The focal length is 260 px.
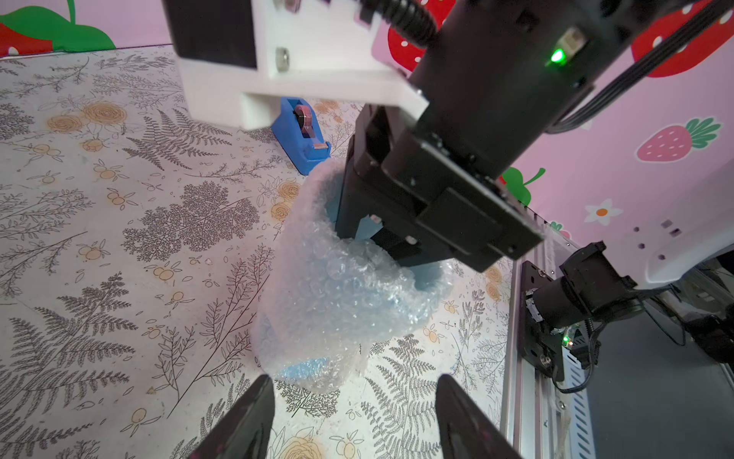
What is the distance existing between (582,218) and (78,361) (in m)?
0.854

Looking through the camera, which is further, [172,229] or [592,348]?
[592,348]

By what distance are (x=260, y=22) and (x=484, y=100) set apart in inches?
2.90

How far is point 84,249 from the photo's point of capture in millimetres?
228

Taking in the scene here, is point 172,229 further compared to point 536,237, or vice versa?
point 172,229

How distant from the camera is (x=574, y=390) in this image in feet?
1.054

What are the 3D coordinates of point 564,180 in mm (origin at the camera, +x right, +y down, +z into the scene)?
(468, -118, 583)

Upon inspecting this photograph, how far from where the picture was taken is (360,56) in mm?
83

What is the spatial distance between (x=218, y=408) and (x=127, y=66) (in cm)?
45.5

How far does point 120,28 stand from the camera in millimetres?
389

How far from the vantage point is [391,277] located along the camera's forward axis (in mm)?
117

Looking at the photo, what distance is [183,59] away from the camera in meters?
0.078

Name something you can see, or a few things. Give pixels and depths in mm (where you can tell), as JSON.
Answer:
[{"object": "bubble wrap", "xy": [329, 301], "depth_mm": 127}, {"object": "blue tape dispenser", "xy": [302, 135], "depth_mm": 373}, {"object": "goblet", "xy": [431, 274]}]

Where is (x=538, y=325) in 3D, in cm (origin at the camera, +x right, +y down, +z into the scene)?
(27.3, 12.8, 39.1)

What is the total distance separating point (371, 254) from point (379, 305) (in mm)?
22

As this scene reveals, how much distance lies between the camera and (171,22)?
73 millimetres

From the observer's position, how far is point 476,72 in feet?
0.285

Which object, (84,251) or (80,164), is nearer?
(84,251)
